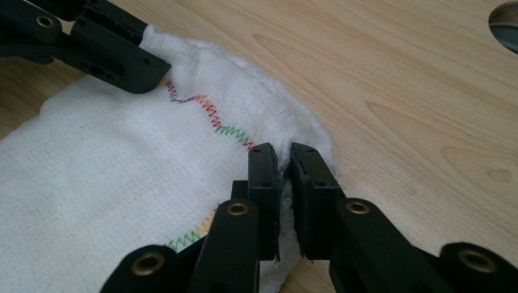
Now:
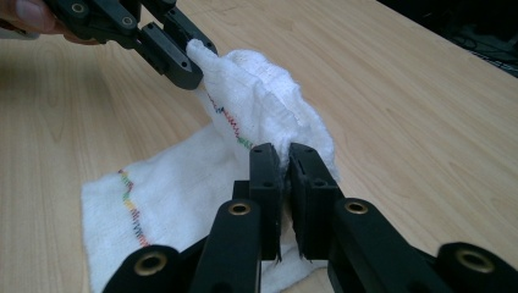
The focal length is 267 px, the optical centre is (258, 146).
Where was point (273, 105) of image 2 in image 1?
moved
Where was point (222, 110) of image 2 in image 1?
moved
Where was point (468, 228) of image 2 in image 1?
[412, 227]
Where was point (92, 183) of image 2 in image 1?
out of view
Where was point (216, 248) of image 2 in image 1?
on the gripper
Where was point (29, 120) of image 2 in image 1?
out of view
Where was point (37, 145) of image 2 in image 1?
out of view
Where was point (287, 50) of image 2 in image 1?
out of view
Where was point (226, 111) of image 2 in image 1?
moved
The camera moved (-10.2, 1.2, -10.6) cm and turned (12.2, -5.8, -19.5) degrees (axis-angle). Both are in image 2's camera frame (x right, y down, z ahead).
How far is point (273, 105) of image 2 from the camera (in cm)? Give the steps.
In image 1: it moved, so can't triangulate
Estimated depth ≈ 10.4 cm
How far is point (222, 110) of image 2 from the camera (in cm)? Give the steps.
In image 1: it moved, so can't triangulate
Estimated depth ≈ 12.6 cm
